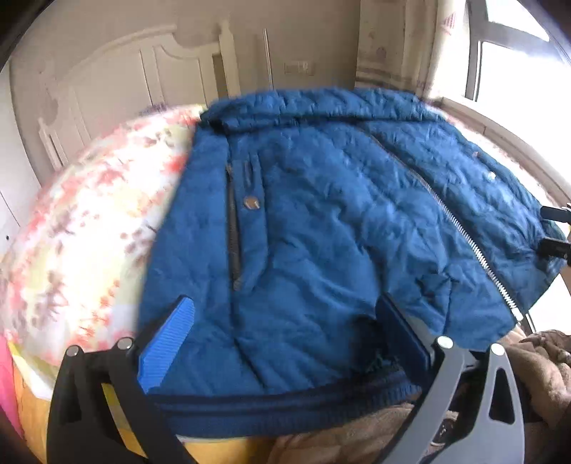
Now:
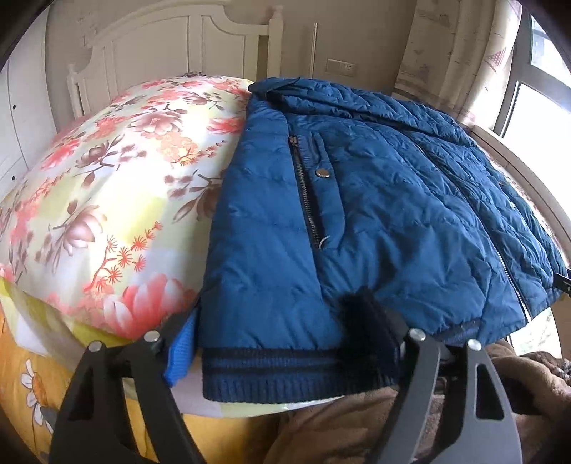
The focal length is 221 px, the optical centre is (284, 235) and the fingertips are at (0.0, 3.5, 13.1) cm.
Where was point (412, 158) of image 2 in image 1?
[361, 154]
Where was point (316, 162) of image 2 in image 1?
[248, 190]
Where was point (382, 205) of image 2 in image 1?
[307, 228]
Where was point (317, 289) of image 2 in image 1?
[228, 336]
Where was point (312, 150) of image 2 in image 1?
[245, 176]
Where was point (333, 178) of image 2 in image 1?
[262, 205]
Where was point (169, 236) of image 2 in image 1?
[125, 293]
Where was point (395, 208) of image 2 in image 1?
[324, 228]
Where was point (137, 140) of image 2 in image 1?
[92, 203]
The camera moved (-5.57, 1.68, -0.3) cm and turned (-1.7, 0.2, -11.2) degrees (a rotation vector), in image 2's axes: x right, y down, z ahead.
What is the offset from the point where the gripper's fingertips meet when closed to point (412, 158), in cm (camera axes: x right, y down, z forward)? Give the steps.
In image 1: (361, 154)
Lens distortion: too large to triangulate
Depth by eye ≈ 22.5 cm
Right of the camera ≈ 15.6 cm
Down from the camera ≈ -9.5 cm
From the fingertips = (right, down, depth) − fingertips = (15.6, -9.5, 22.5) − (0.0, 3.5, 13.1) = (15.6, -13.0, 9.4) cm
Between the fingers? no
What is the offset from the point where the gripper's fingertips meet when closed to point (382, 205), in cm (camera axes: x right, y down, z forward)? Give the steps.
In image 1: (307, 228)
Lens distortion: too large to triangulate
Depth by eye ≈ 15.4 cm
Right of the camera ≈ 7.4 cm
Down from the camera ≈ -2.3 cm
From the fingertips = (right, down, depth) − fingertips = (7.4, -2.3, 15.4) − (0.0, 3.5, 13.1) = (7.4, -5.8, 2.3) cm
Between the fingers? no
